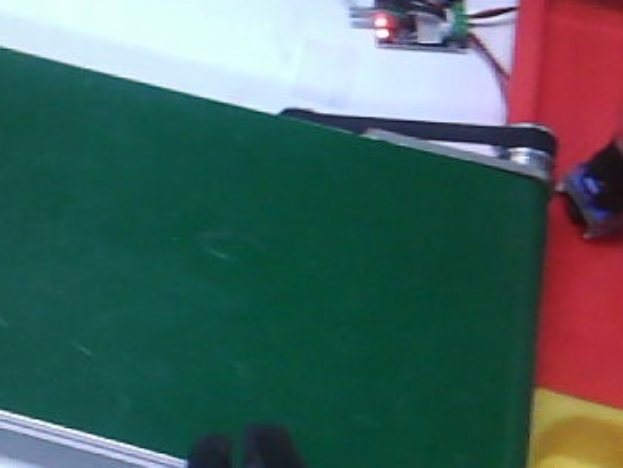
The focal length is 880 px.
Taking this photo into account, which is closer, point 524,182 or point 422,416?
point 422,416

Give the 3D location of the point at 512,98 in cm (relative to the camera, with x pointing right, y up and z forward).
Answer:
(9.4, 6.4, 43.3)

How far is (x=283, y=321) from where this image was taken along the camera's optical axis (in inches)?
12.74

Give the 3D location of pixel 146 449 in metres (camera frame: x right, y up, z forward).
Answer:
(-0.056, -0.073, 0.295)

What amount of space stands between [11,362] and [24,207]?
62mm

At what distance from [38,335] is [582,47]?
0.332m

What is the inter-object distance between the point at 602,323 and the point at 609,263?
3.1 cm

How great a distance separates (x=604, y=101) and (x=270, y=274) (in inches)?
9.19

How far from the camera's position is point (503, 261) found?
348 mm

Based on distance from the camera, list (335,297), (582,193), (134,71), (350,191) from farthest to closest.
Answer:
(134,71), (582,193), (350,191), (335,297)

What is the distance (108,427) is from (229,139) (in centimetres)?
12.6

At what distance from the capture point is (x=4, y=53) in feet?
1.174

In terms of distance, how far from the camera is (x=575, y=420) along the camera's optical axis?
36.7 centimetres

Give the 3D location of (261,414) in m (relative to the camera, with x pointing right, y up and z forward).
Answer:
(-0.017, -0.063, 0.306)

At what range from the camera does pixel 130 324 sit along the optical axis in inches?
12.32

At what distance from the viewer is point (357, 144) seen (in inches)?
14.34

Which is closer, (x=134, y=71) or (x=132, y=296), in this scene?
(x=132, y=296)

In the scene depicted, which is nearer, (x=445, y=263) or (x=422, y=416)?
(x=422, y=416)

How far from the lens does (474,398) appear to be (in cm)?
32.0

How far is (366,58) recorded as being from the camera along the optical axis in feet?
1.563

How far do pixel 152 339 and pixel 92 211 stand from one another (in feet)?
0.186

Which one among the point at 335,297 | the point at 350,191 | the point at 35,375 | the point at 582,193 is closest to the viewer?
the point at 35,375

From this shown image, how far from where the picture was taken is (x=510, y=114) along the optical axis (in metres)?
0.428
